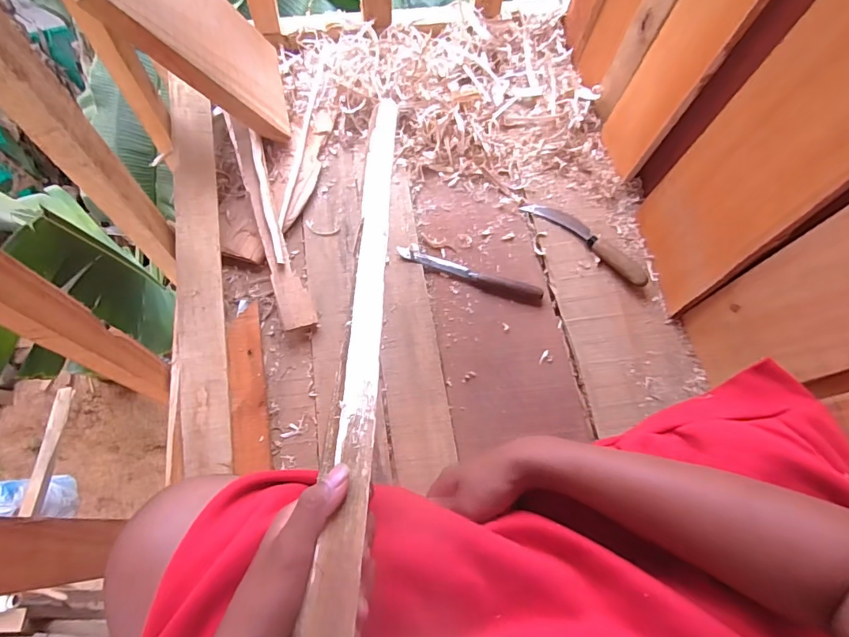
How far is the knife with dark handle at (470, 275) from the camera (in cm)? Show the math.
Edge pixels: (397, 253), (543, 299)
True span ≈ 23.0 cm
Apparent span = √((543 − 397)² + (299 − 253)²) = 153 px
Focal length ≈ 460 px
Distance from the camera = focal length × true span / apparent span = 460 × 23.0 / 153 = 69.2 cm
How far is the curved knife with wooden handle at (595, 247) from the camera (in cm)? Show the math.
Edge pixels: (526, 204), (646, 285)
True span ≈ 21.9 cm
Apparent span = √((646 − 526)² + (285 − 204)²) = 145 px
Distance from the camera = focal length × true span / apparent span = 460 × 21.9 / 145 = 69.5 cm
